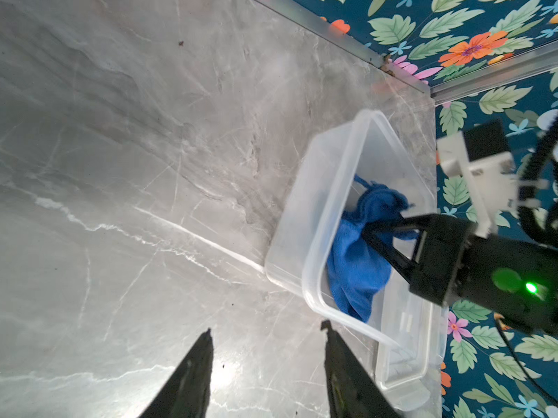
Looking down from my wrist, is the blue cloth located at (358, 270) off to my left? (Y/N)
Answer:
N.
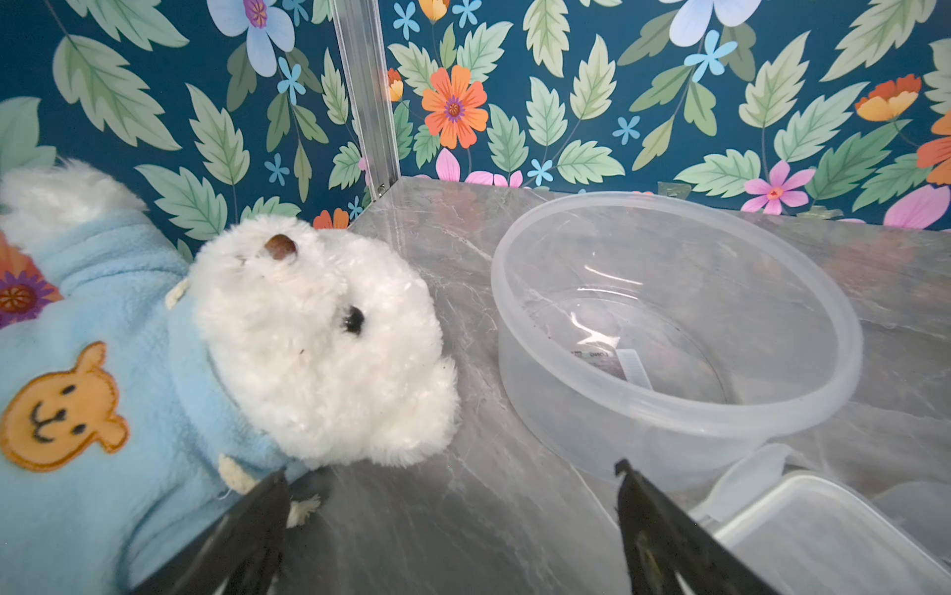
Looking down from my wrist, is the blue cloth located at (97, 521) off to my left? (Y/N)
Answer:
Y.
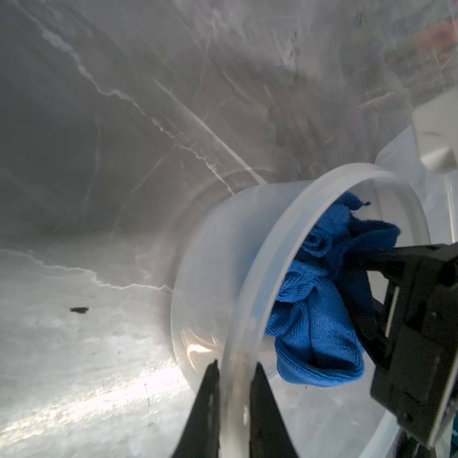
Looking down from my wrist, is the blue cloth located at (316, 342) off to my left? (Y/N)
Answer:
N.
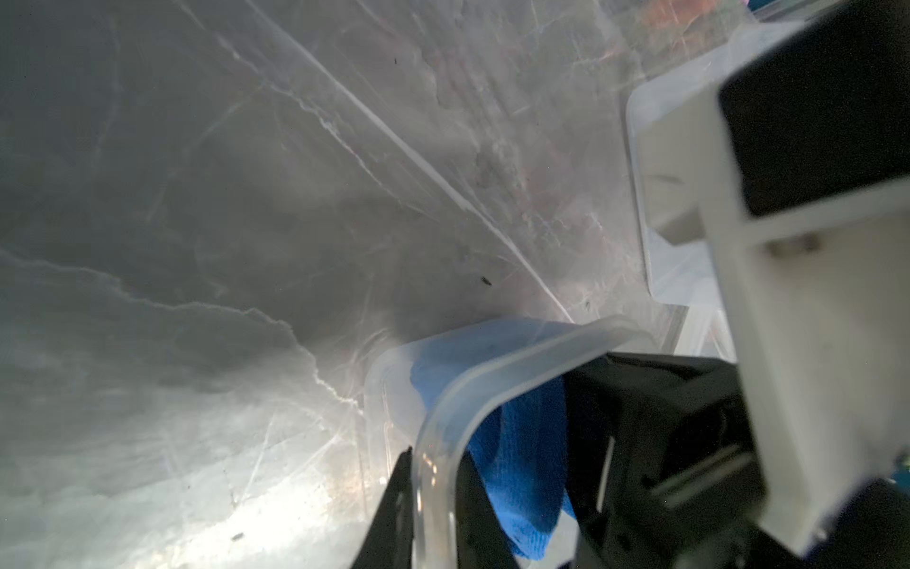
Looking down from my wrist, is the blue cloth located at (526, 512) off to my left? (Y/N)
Answer:
N.
